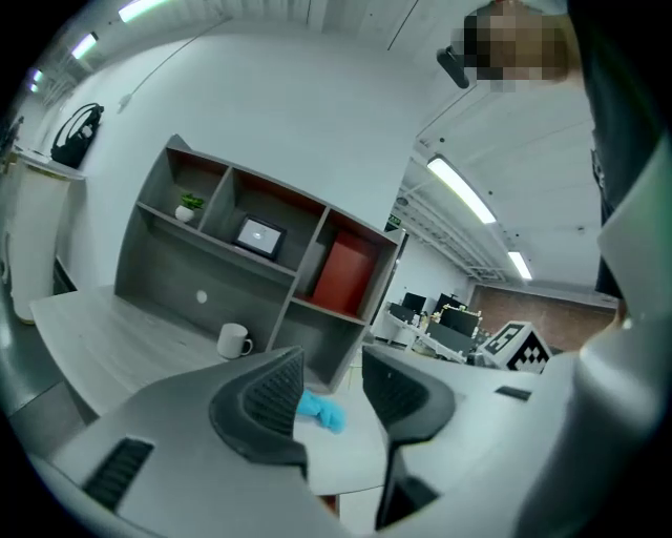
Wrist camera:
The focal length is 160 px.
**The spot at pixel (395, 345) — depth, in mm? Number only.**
3686

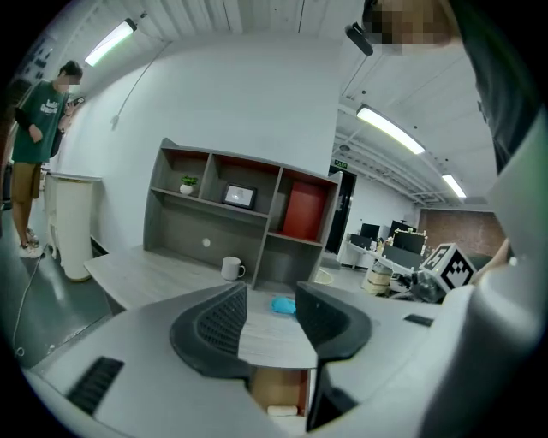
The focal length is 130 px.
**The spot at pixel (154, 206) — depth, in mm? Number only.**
552

